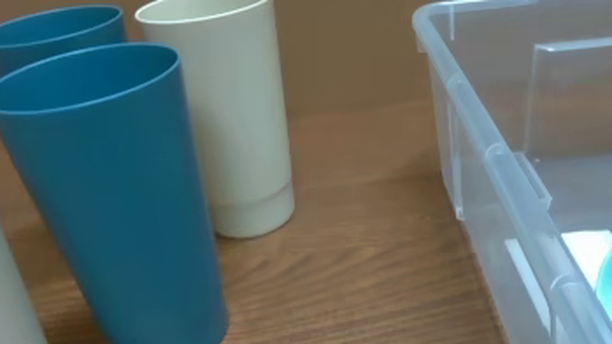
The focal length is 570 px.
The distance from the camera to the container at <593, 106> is 45.8 centimetres.
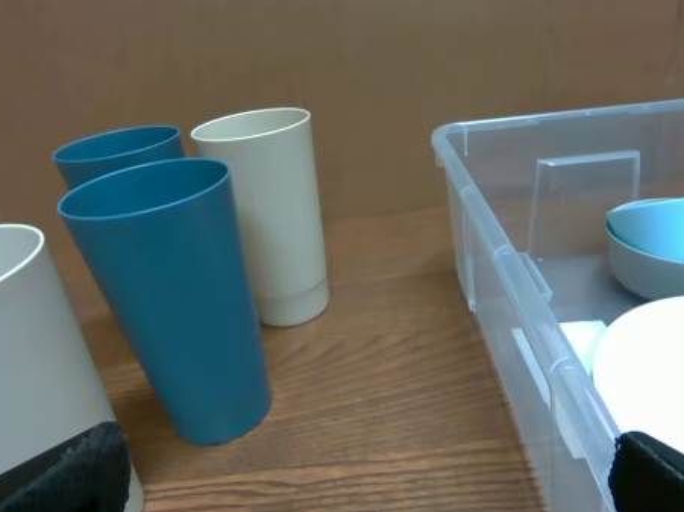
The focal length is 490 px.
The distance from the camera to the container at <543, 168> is 43.6 centimetres.
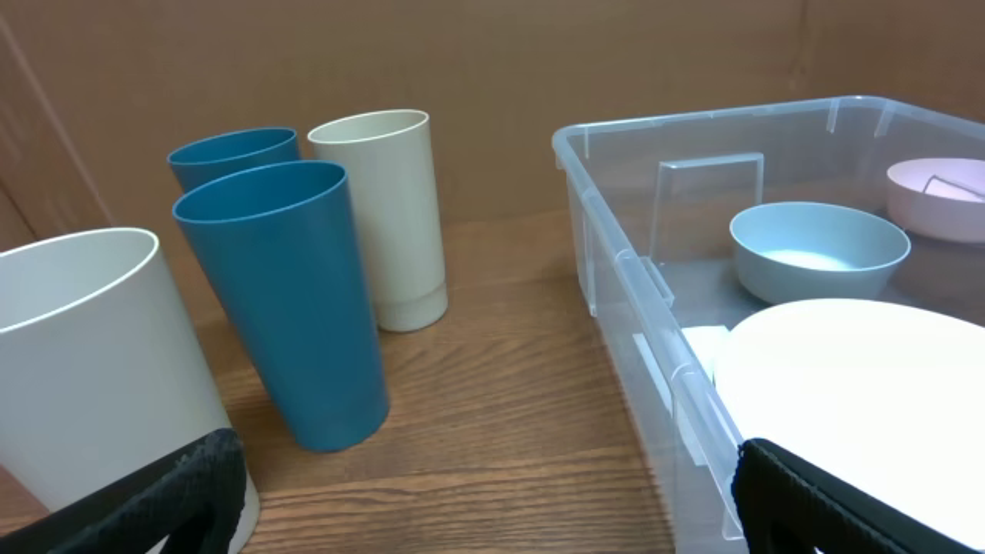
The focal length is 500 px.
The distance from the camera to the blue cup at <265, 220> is 23.1 centimetres.
